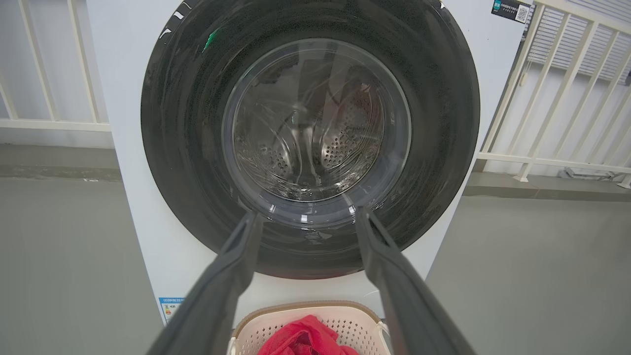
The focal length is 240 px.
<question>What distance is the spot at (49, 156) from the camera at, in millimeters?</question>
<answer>approximately 1034 mm</answer>
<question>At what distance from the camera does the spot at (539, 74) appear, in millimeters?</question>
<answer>approximately 1098 mm</answer>
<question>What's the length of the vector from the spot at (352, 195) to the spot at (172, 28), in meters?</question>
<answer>approximately 0.352 m</answer>
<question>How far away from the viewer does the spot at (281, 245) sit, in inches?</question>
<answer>approximately 15.7 in</answer>
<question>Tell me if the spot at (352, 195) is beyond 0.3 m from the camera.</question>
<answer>yes</answer>
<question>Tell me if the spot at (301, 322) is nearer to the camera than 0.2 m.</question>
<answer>no</answer>
